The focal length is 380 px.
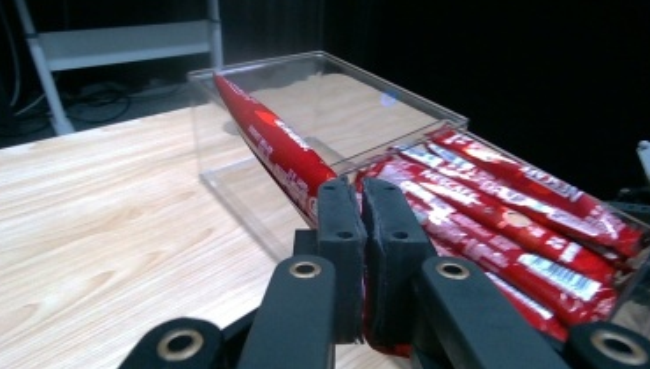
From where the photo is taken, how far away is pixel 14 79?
1.502 meters

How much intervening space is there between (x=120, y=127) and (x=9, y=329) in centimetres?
27.3

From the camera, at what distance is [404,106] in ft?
1.122

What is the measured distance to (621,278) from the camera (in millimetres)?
199

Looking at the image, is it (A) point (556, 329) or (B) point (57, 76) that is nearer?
(A) point (556, 329)

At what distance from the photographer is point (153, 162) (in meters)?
0.408

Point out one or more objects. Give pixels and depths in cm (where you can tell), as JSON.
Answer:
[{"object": "box", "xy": [332, 97], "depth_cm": 41.8}, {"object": "stick", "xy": [271, 150]}]

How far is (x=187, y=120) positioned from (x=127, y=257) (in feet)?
0.772

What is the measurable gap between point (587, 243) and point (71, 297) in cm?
33.5

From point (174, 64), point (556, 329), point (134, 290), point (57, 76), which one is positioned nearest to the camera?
point (556, 329)

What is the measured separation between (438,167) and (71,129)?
5.640 ft

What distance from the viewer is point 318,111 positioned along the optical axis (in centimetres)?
44.6

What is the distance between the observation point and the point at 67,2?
153.6 cm

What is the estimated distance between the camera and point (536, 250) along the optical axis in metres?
0.201

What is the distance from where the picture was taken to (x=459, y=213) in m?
0.223

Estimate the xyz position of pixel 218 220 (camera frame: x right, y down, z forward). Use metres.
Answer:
(-0.098, 0.033, 0.348)

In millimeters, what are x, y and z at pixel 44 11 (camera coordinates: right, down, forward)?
(-1125, -696, 1494)

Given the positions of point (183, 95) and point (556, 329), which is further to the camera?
point (183, 95)
